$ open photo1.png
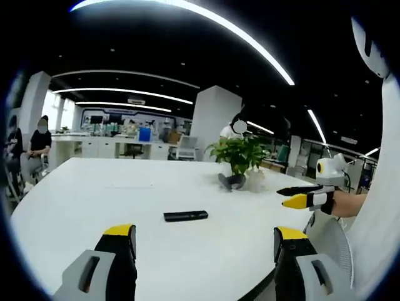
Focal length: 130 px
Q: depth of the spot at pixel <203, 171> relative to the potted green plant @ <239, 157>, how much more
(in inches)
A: 10.7
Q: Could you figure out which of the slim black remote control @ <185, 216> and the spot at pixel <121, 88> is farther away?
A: spot at pixel <121, 88>
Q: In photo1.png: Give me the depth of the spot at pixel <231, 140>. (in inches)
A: 33.2
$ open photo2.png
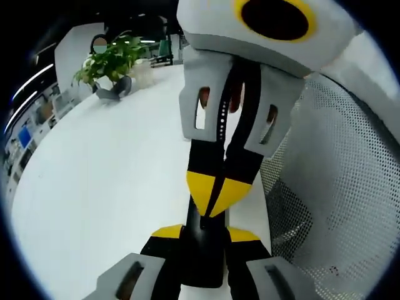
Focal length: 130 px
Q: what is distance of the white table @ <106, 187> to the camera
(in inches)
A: 6.0
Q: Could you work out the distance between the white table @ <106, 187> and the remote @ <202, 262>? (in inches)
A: 6.6
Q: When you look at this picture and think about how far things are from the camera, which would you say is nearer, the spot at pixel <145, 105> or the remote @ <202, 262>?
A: remote @ <202, 262>
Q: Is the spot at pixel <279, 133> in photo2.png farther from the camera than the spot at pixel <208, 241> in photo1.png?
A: No
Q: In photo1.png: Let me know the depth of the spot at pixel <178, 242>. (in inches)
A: 11.4
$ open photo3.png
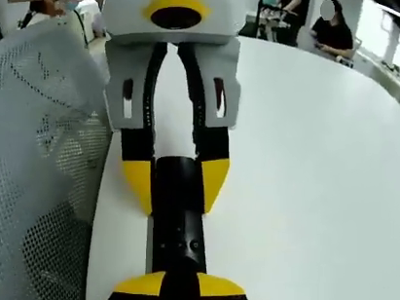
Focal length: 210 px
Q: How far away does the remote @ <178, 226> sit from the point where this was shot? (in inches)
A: 5.7
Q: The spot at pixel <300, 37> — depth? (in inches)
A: 62.8
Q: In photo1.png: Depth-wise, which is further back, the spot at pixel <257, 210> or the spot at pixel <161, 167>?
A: spot at pixel <161, 167>
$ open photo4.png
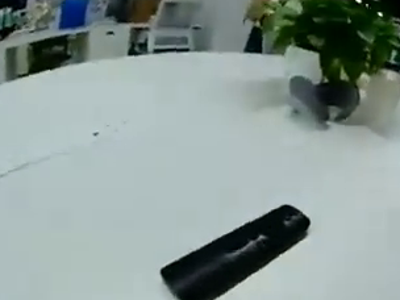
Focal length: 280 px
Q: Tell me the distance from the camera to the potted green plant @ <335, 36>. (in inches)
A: 20.0
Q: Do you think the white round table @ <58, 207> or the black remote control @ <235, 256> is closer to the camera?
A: black remote control
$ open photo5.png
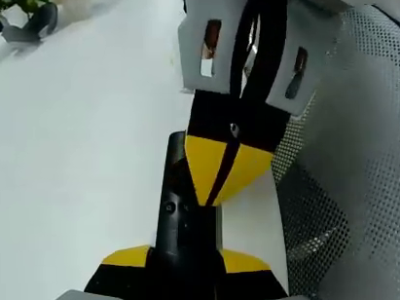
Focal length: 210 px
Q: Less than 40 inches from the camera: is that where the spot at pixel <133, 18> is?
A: Yes
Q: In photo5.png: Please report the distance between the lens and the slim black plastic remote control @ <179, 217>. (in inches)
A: 5.3
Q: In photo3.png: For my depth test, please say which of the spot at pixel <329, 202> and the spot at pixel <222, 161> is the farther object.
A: spot at pixel <329, 202>
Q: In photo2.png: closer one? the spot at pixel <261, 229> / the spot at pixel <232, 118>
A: spot at pixel <261, 229>
